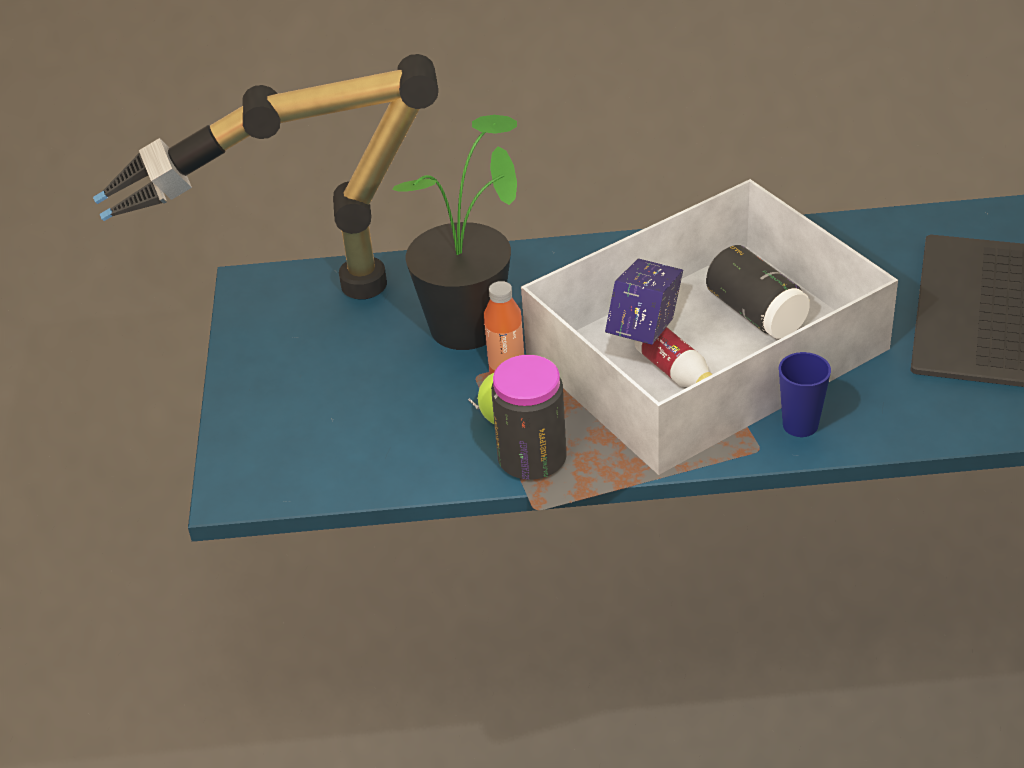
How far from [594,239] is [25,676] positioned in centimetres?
124.8

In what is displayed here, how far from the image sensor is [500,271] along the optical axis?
220.5cm

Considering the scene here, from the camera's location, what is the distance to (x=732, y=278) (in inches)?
88.97

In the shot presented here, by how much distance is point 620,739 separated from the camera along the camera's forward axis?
8.616 feet

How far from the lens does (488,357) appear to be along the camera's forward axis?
2.227 meters

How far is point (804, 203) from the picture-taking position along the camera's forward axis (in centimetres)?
368.0

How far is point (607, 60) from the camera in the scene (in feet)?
13.765

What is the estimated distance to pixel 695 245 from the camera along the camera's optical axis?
92.50 inches

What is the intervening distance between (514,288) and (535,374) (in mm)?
385

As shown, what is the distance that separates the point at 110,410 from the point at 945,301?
5.760ft

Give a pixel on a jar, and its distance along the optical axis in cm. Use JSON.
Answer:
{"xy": [757, 291], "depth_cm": 222.8}

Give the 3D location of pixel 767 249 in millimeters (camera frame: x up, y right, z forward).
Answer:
(196, 373, 2377)

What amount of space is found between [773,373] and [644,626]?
822 mm

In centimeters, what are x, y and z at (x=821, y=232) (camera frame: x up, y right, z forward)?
(20.9, 42.7, 224.7)

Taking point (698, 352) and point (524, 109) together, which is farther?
point (524, 109)

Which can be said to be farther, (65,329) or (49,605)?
(65,329)

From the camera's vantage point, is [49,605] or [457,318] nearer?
[457,318]

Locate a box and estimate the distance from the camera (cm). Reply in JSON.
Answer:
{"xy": [643, 301], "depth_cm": 212.0}

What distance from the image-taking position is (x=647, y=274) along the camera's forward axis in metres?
2.172
